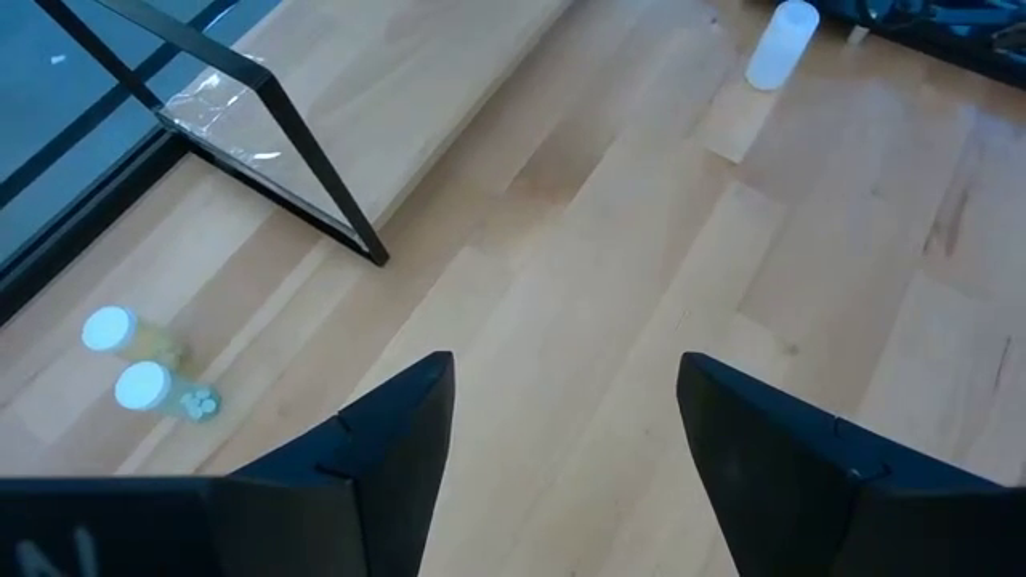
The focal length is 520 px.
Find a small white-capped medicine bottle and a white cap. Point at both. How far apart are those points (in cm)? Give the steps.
Small white-capped medicine bottle: pixel (122, 335), depth ≈ 29.4 cm
White cap: pixel (145, 382), depth ≈ 28.3 cm
Gap across the image ≈ 3.2 cm
Depth gap = 29.4 − 28.3 = 1.1 cm
Straight-line distance = √(gap across the image² + depth gap²) = √(3.2² + 1.1²) = 3.4 cm
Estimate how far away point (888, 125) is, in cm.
41.2
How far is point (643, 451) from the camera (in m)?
0.322
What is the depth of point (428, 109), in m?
0.374
